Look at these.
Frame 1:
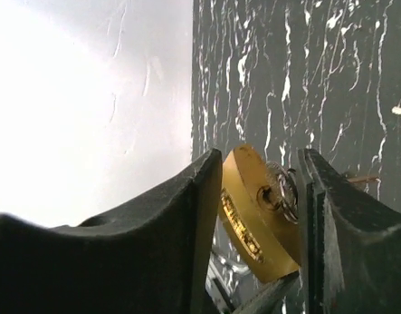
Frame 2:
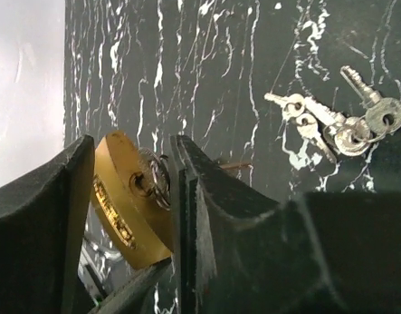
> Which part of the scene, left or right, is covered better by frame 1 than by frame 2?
Left
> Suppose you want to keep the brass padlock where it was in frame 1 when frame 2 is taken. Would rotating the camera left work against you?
No
